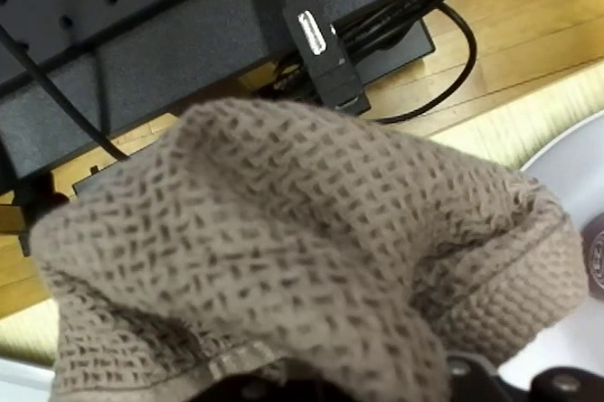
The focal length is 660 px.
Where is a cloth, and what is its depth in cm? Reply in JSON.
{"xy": [275, 242], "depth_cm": 12.6}
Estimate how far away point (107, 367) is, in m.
0.15
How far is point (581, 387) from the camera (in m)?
0.12
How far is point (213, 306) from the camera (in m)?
0.13
